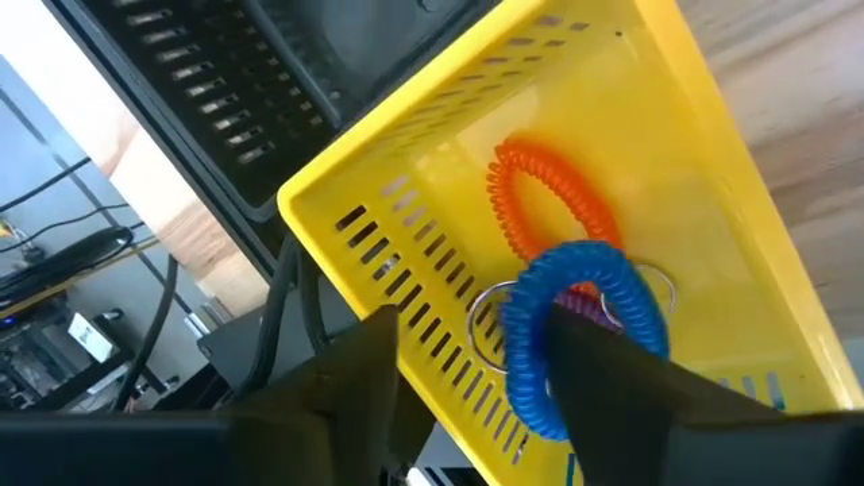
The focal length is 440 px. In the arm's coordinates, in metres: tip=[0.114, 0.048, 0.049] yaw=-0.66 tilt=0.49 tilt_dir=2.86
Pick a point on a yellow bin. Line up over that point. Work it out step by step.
Yellow bin: at (577, 73)
Spot straight below the gripper: (543, 216)
Gap right in the picture ~ 0.005 m
Gap up in the picture ~ 0.051 m
Picture right, in the arm's axes = (cos(yaw), sin(yaw)) = (cos(-0.66), sin(-0.66)) = (0.790, -0.613)
Picture up, in the arm's axes = (-sin(yaw), cos(yaw)) = (0.613, 0.790)
Move = gap right * picture right + gap up * picture up = 0.005 * (0.790, -0.613) + 0.051 * (0.613, 0.790) = (0.035, 0.037) m
Target = tip + move = (0.114, 0.048) + (0.035, 0.037) = (0.149, 0.085) m
Length of the move = sqrt(0.035**2 + 0.037**2) = 0.051 m
Lined up before moving (within 0.02 m)? 0.051 >= 0.02, so no
